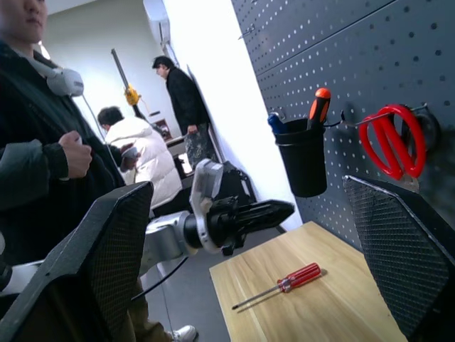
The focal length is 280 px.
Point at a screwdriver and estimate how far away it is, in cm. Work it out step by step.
Position in the image: (282, 283)
Opposite edges: (234, 309), (320, 268)
Span in pixels = √((320 − 234)² + (309 − 268)²) = 95 px
Real span ≈ 18.3 cm
Distance = focal length × real span / span in pixels = 280 × 18.3 / 95 = 53.9 cm
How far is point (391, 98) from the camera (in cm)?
33.3
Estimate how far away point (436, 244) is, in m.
0.061
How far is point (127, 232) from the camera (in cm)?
7.7
